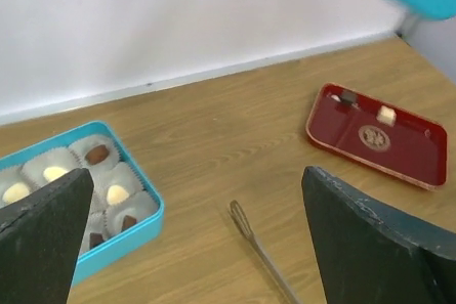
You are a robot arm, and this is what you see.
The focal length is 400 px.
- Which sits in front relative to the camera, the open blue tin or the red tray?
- The open blue tin.
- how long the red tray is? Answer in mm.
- 241 millimeters.
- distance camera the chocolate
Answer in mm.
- 591 millimeters.
